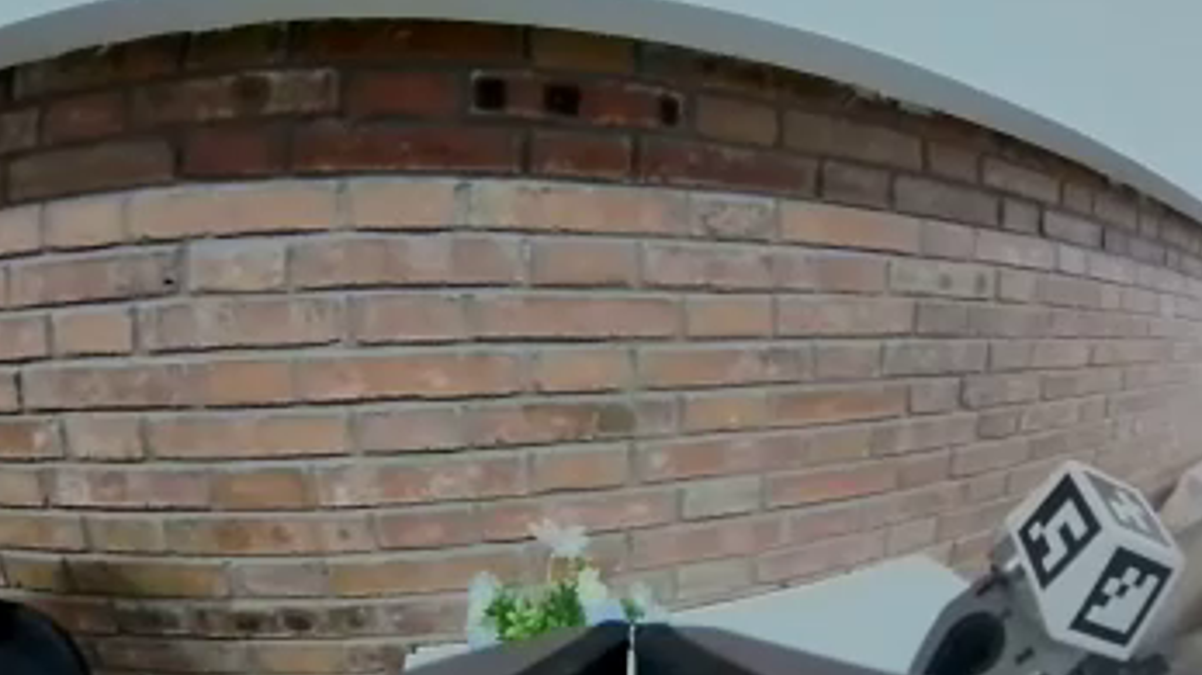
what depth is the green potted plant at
45.4 cm
